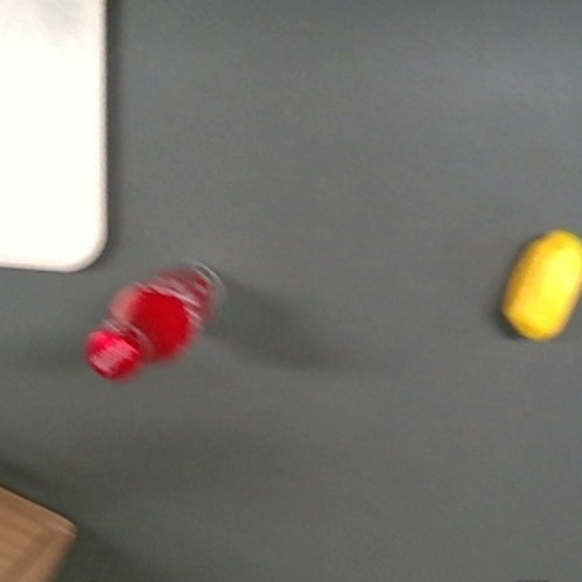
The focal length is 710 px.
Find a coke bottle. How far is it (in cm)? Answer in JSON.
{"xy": [148, 323], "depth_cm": 42.2}
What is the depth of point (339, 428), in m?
0.583
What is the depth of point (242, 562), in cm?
61.5
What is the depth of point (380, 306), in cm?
55.7
